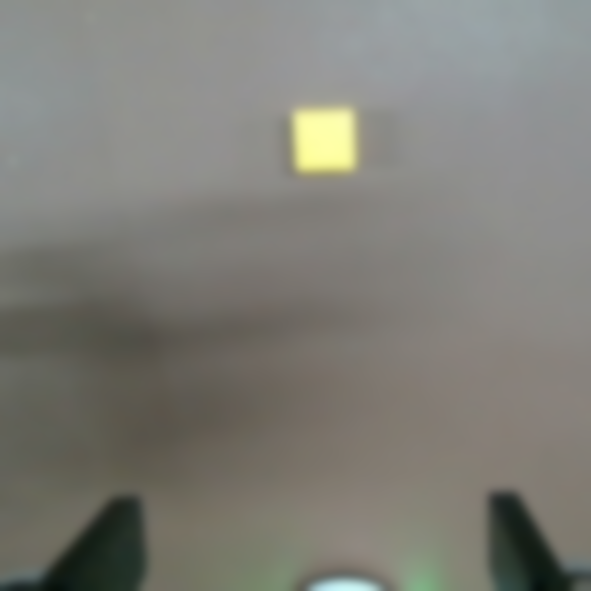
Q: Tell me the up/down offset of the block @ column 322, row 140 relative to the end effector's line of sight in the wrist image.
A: 15 centimetres up.
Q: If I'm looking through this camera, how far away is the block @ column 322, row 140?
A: 50 centimetres.
